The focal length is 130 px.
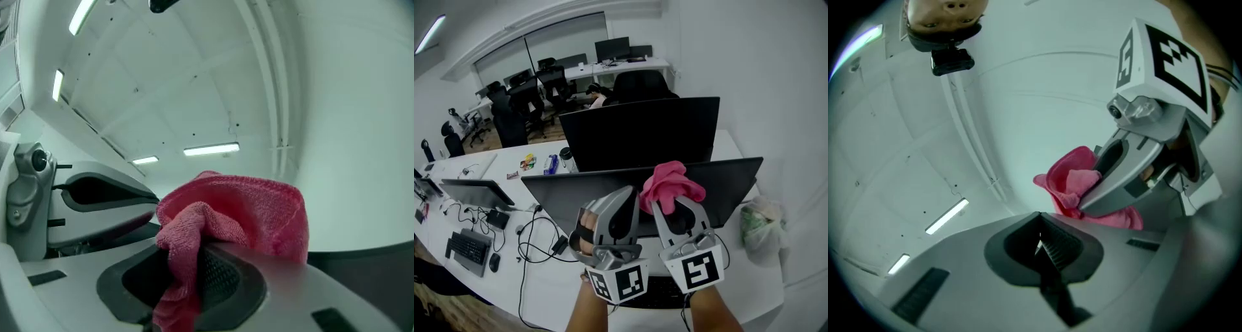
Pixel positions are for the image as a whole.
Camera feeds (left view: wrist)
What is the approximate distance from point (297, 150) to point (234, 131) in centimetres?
123.1

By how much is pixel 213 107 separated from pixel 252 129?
849mm

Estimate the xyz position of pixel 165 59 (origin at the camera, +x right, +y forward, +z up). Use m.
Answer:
(-0.579, 1.651, 1.709)

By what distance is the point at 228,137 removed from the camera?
106.83 inches

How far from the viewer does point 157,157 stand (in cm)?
364.9

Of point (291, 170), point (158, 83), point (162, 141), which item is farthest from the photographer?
point (162, 141)

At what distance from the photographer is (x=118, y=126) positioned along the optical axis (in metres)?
2.95

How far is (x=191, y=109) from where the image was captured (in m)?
2.34

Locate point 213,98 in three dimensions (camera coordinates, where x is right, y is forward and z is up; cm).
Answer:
(14.2, 208.5, 116.5)

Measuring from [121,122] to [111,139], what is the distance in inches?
42.92

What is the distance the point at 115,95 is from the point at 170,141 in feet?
5.68

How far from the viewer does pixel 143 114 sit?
2569mm

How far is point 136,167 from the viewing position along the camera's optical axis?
14.496 feet

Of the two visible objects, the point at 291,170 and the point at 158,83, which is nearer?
the point at 158,83

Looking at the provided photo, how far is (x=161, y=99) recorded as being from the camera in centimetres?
224.0

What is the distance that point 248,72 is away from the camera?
1.64 meters

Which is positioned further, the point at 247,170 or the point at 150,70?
the point at 247,170

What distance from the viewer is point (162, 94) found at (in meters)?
2.15

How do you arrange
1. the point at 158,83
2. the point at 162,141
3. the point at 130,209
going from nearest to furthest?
the point at 130,209 < the point at 158,83 < the point at 162,141

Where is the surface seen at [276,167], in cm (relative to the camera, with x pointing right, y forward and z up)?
(132.7, 237.9, -2.0)

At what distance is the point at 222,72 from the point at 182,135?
1621mm

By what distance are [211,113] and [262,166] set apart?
5.524ft

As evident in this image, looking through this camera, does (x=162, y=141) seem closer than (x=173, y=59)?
No
